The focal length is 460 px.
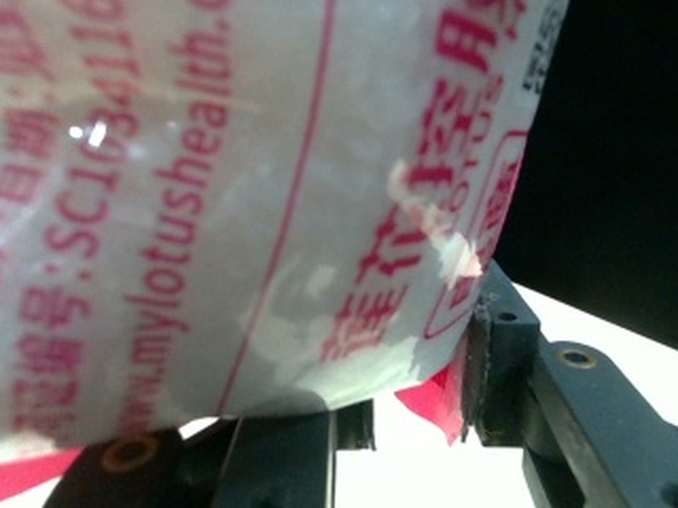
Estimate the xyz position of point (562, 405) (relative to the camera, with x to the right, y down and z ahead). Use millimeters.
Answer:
(31, 21, 62)

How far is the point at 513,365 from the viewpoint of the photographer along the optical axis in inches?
2.96

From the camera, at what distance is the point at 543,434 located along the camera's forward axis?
0.072 metres

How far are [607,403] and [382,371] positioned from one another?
0.031 m

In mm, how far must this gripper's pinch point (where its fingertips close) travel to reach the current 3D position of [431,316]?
50

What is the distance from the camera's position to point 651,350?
259 mm

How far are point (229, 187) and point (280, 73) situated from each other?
11 millimetres

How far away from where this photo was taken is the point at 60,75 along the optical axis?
4.0 centimetres

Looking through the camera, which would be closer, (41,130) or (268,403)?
(41,130)

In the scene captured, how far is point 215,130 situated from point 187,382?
3.0cm

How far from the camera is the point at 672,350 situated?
0.262m

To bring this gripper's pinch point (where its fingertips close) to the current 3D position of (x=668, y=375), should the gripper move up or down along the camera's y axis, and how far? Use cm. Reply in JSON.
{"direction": "down", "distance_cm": 6.0}

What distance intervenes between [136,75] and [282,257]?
0.069 ft

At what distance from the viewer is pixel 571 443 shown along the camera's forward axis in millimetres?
59

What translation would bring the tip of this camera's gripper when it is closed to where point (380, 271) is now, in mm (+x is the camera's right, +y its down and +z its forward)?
(-13, -5, -58)

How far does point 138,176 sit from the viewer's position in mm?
42

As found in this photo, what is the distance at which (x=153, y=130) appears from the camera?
0.136ft

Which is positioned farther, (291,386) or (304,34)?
(291,386)

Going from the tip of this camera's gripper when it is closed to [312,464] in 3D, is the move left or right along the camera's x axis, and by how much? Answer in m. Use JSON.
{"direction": "left", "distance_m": 0.021}

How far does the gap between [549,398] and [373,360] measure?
0.028 meters

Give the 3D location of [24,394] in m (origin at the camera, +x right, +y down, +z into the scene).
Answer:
(-0.033, 0.015, 0.050)

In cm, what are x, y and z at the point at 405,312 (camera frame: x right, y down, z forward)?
(0.9, 0.8, 6.0)

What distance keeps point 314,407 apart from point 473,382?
0.100 ft

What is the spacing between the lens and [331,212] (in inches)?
1.88
